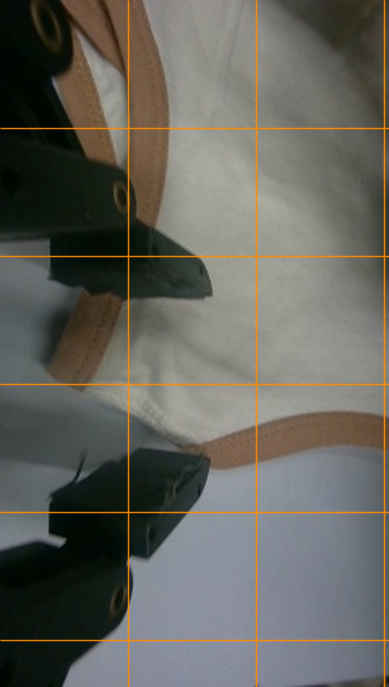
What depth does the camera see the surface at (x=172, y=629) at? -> 0.109 m.
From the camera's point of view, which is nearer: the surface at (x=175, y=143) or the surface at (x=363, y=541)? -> The surface at (x=175, y=143).
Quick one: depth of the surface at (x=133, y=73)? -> 0.106 m.
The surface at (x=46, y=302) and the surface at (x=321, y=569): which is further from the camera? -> The surface at (x=321, y=569).
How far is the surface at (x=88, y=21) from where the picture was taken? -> 0.102 m.
